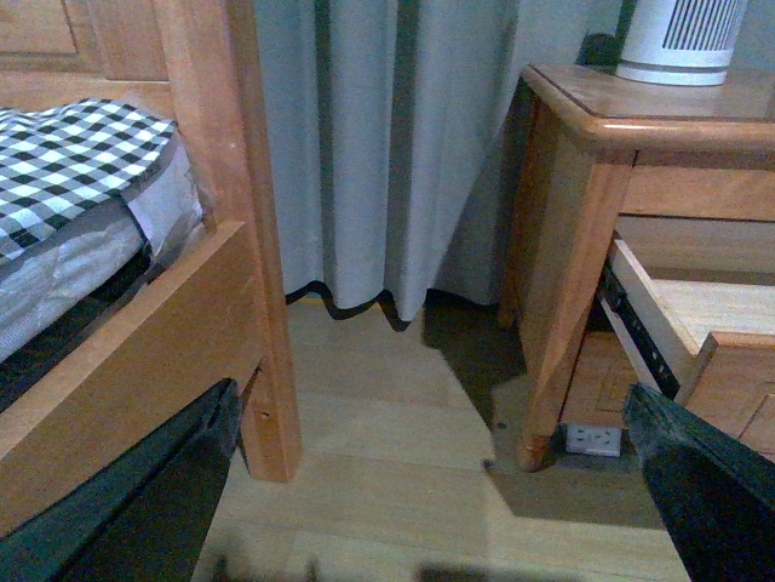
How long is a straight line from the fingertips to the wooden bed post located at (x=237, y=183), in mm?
roughly 375mm
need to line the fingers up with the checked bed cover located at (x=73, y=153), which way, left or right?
left
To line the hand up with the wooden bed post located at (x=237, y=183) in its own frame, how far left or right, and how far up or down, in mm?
140mm left; 57mm down
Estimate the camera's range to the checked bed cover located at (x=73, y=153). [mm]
roughly 325mm
